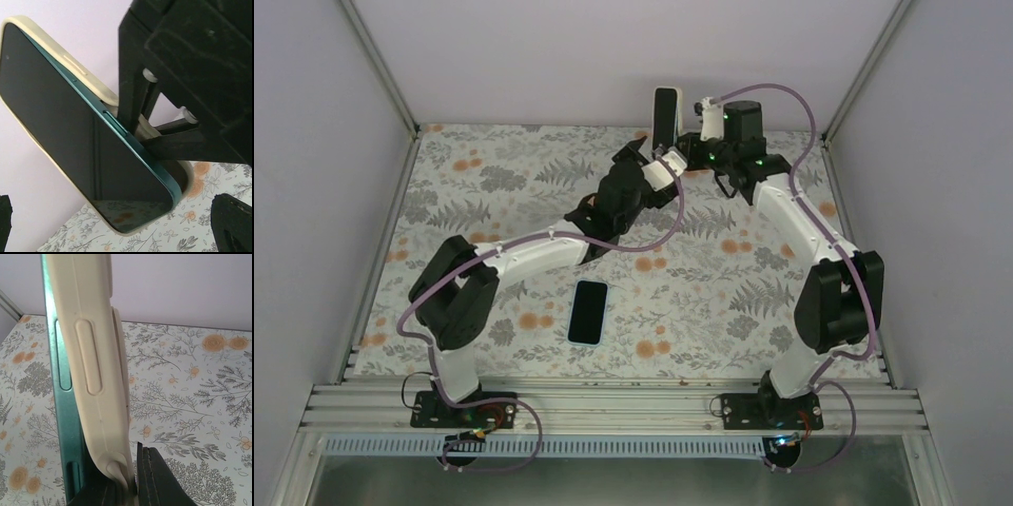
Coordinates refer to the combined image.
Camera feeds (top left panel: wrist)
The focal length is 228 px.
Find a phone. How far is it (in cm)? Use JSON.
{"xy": [82, 141], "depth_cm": 13.7}
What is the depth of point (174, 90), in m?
0.076
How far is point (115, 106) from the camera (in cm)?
12.3
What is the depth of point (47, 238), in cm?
48.4
